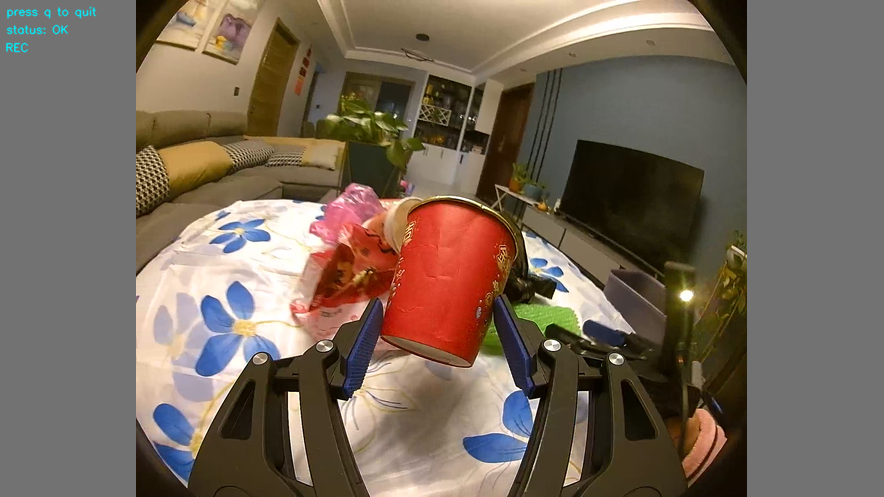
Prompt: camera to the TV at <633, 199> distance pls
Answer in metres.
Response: 1.388

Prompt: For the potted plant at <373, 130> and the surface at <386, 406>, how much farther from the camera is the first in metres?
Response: 0.389

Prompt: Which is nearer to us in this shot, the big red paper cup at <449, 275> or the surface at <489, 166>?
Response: big red paper cup at <449, 275>

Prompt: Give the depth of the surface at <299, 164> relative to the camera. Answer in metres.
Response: 1.645

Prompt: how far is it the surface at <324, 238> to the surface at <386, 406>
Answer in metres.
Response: 0.232

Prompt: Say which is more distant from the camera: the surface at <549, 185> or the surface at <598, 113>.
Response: surface at <549, 185>

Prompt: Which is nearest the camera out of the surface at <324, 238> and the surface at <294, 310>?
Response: surface at <294, 310>

